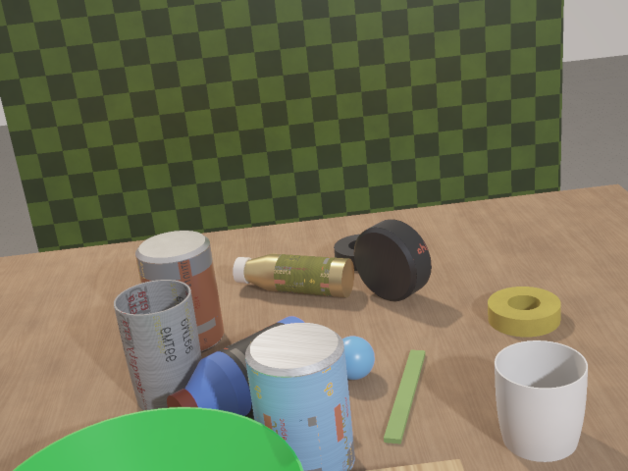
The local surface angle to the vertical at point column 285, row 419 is 0 deg.
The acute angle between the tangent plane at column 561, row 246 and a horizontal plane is 0 deg.
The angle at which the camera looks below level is 23 deg.
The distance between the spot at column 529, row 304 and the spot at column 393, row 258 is 145 mm.
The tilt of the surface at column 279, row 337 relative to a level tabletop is 0 deg.
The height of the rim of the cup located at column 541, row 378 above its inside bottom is 65 mm.
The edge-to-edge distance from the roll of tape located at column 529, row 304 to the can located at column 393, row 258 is 69 mm.
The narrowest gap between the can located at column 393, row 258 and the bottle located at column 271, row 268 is 5 mm.
